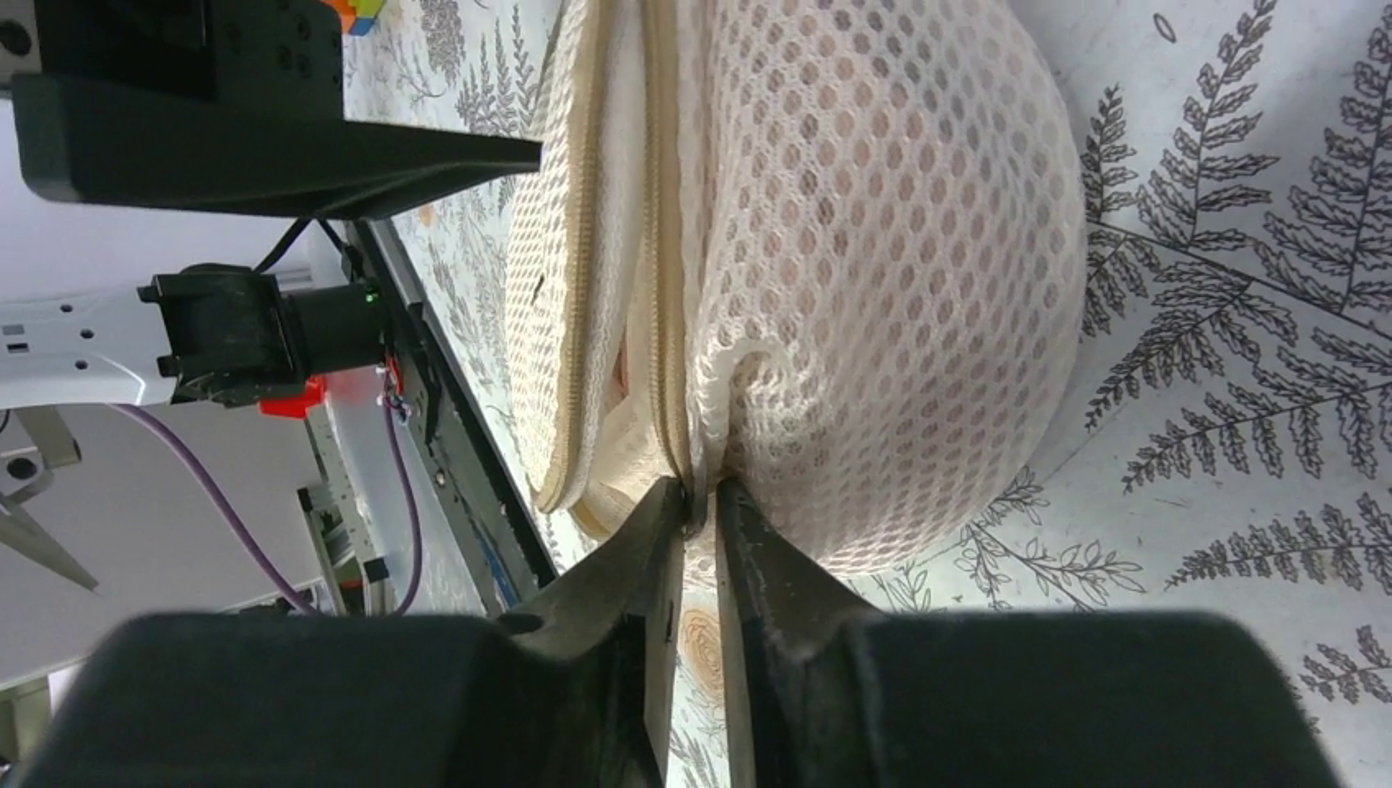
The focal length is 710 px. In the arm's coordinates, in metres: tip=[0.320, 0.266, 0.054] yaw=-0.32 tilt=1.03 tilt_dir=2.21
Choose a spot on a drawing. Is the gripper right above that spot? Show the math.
Drawing: at (1341, 673)
Where the gripper would land: (861, 432)
Error right in the picture ≈ 0.096 m
Error up in the picture ≈ -0.007 m
Picture right, in the arm's axes = (cos(yaw), sin(yaw)) = (cos(-0.32), sin(-0.32)) = (0.949, -0.315)
Picture up, in the arm's axes = (-sin(yaw), cos(yaw)) = (0.315, 0.949)
Move = error right * picture right + error up * picture up = 0.096 * (0.949, -0.315) + (-0.007) * (0.315, 0.949) = (0.089, -0.037) m
Goal = tip + move = (0.320, 0.266) + (0.089, -0.037) = (0.409, 0.229) m
Distance to move = sqrt(0.089^2 + (-0.037)^2) = 0.096 m
Lined up (within 0.02 m)? 0.096 >= 0.02, so no
